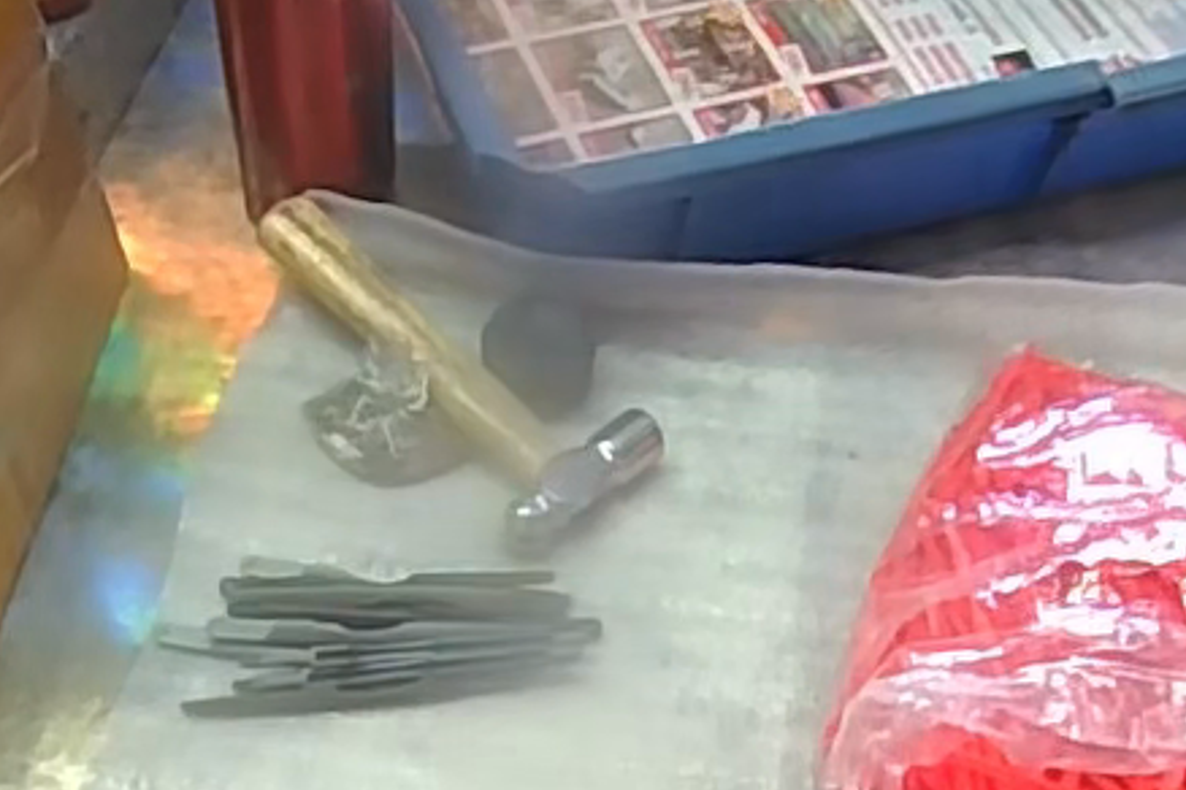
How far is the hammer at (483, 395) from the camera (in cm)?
51.5
